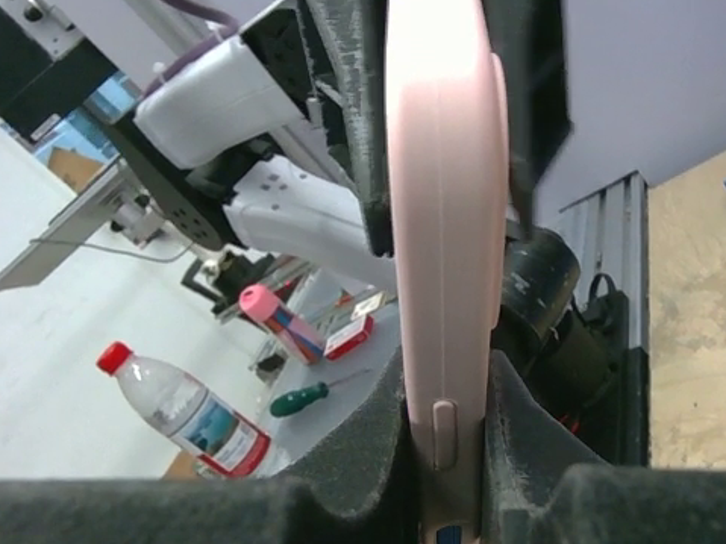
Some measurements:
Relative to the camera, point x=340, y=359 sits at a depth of 0.873 m.
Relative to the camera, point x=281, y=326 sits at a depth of 0.892 m.
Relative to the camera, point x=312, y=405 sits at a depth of 0.832 m.
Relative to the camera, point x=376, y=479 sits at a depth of 0.076 m.
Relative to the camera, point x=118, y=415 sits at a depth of 2.733 m.
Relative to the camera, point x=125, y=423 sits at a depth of 2.734 m.
